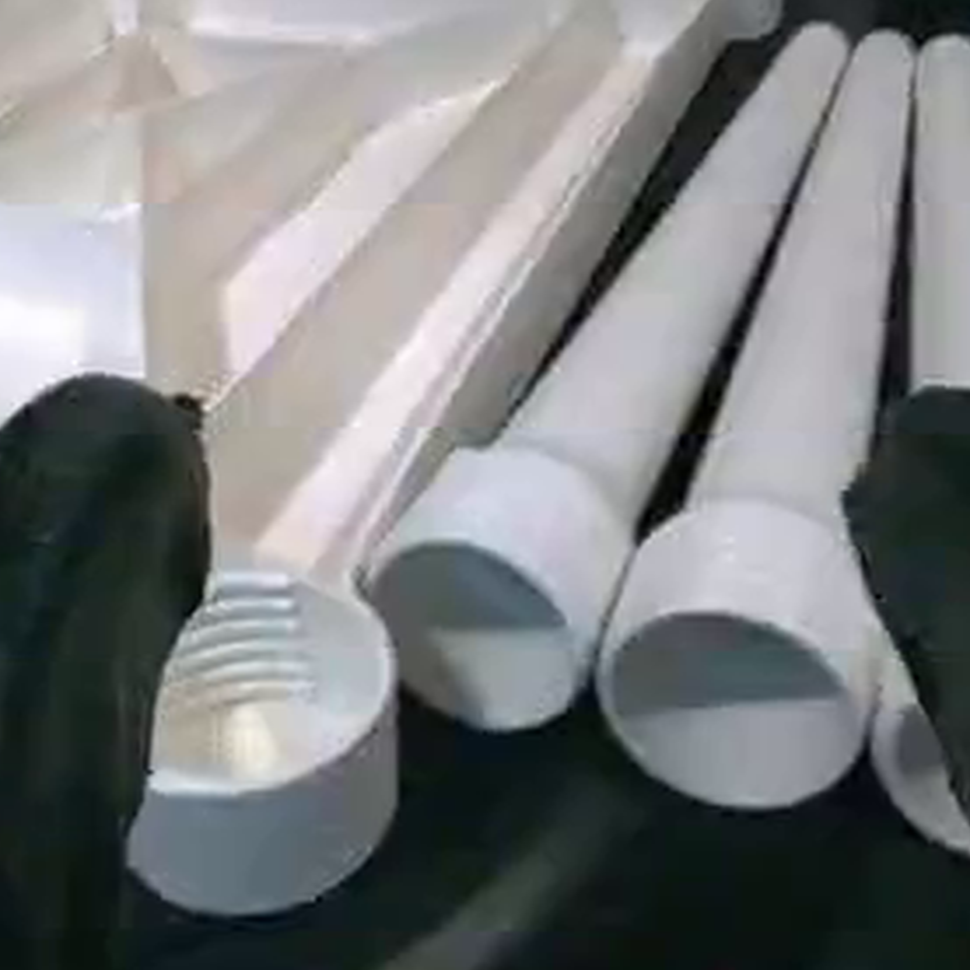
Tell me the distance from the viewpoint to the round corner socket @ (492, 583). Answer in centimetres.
29.0 centimetres.

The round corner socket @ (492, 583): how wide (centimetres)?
4.7 centimetres.

